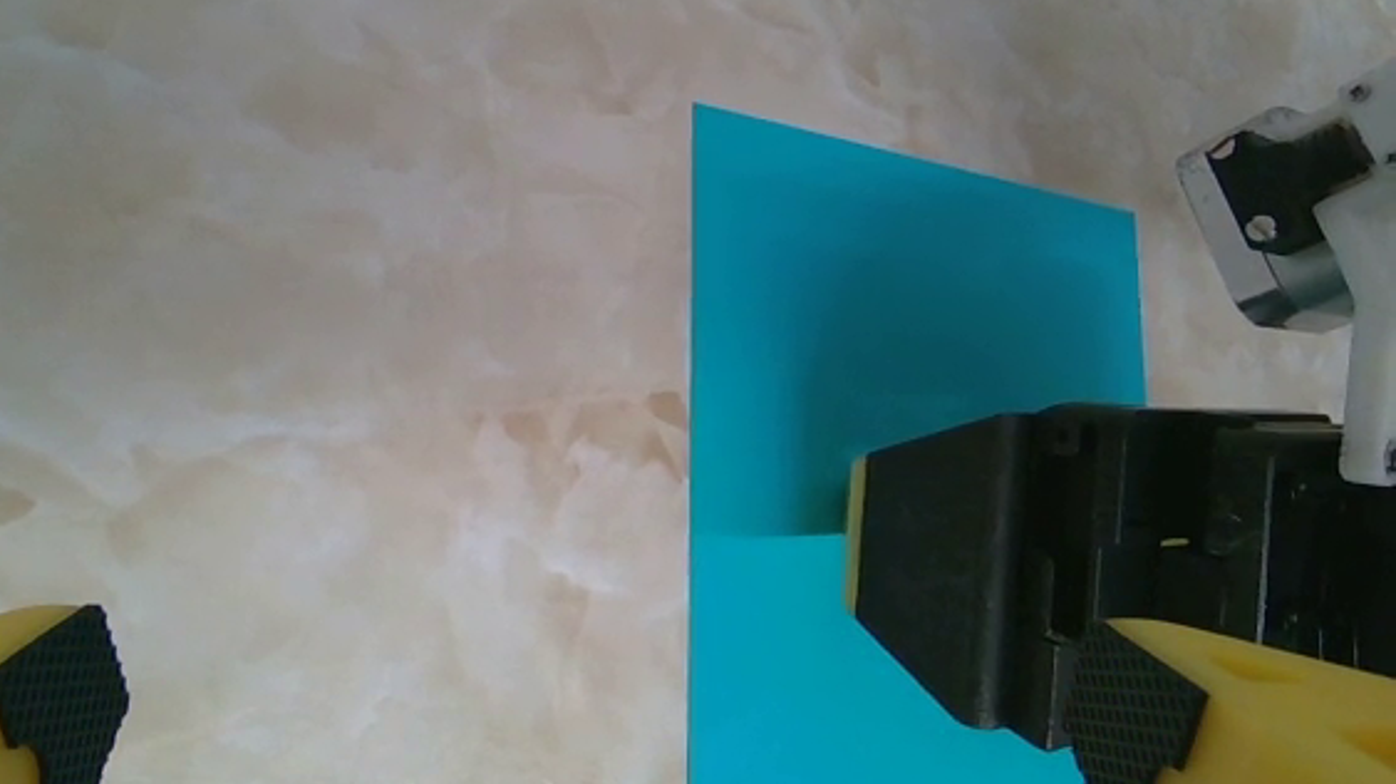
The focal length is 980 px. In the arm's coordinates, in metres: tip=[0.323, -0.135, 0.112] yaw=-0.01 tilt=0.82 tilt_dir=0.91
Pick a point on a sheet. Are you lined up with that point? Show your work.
Sheet: pixel (901, 326)
Going straight down, the gripper lands at: (293, 572)
Offset right in the image ≈ 0.159 m
Offset up in the image ≈ 0.059 m
Image right, in the arm's axes = (cos(yaw), sin(yaw)) = (cos(-0.01), sin(-0.01)) = (1.000, -0.010)
Image up, in the arm's axes = (-sin(yaw), cos(yaw)) = (0.010, 1.000)
Move = offset right · image right + offset up · image up = 0.159 · (1.000, -0.010) + 0.059 · (0.010, 1.000) = (0.160, 0.057) m
Goal = tip + move = (0.323, -0.135) + (0.160, 0.057) = (0.483, -0.078) m
Distance to move = √(0.160² + 0.057²) = 0.170 m
Lined up (within 0.02 m)? 0.170 ≥ 0.02, so no
